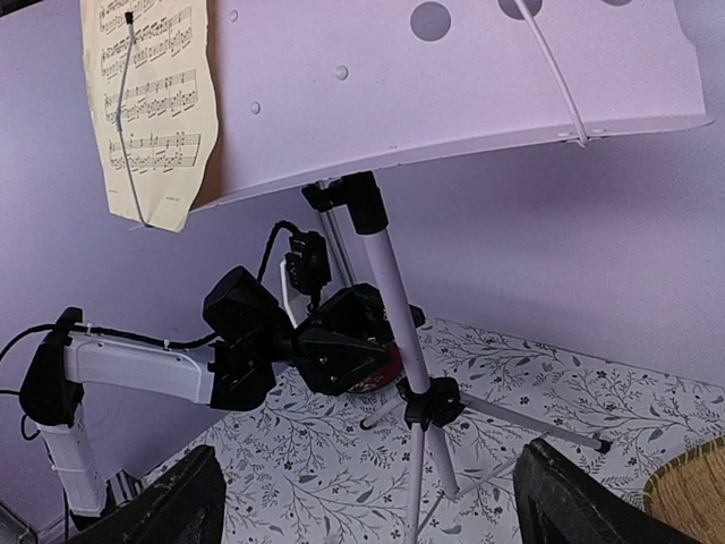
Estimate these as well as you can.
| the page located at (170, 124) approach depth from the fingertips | 21 centimetres |
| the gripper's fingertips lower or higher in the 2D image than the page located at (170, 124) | Lower |
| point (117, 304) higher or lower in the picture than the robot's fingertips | Higher |
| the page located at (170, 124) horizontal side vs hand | Left |
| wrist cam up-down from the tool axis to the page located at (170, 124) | 8 centimetres up |
